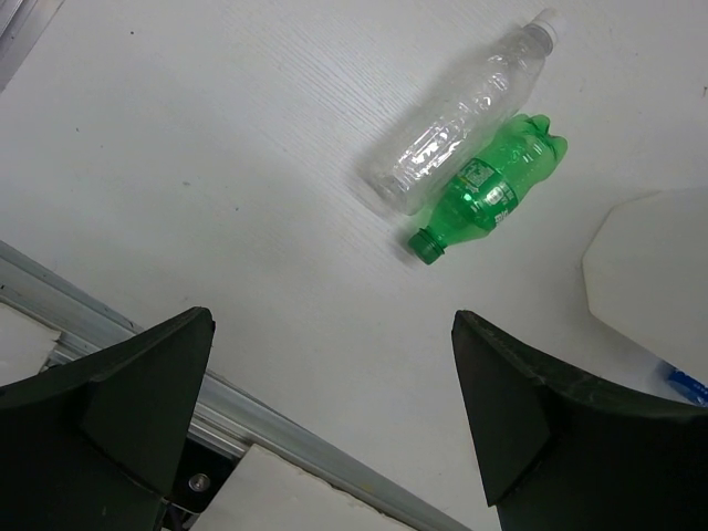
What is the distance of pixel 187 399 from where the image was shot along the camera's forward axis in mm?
131

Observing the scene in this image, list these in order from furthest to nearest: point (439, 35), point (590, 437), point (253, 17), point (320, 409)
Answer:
point (320, 409)
point (439, 35)
point (253, 17)
point (590, 437)

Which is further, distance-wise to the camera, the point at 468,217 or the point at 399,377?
the point at 399,377

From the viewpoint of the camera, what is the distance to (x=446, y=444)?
0.477 meters

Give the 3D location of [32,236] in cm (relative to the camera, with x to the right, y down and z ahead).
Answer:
(-27.2, -2.9, 37.4)

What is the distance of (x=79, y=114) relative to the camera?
36.0 centimetres

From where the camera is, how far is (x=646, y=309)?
0.375m

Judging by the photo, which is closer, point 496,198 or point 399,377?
point 496,198

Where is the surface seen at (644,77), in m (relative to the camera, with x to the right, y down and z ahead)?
(0.298, -0.191, 0.428)

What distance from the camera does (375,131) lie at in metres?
0.399

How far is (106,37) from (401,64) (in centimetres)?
24.9

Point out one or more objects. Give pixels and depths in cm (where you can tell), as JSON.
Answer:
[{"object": "clear bottle", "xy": [460, 117]}, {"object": "green bottle", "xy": [486, 193], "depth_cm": 36.5}, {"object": "aluminium rail", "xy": [278, 416], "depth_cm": 44.3}]

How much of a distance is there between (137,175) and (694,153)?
21.86 inches

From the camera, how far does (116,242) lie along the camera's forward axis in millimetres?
385

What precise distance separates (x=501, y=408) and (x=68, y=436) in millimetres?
91

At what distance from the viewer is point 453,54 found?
0.395 meters

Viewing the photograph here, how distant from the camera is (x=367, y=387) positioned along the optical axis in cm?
44.9

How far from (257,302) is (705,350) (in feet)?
1.208
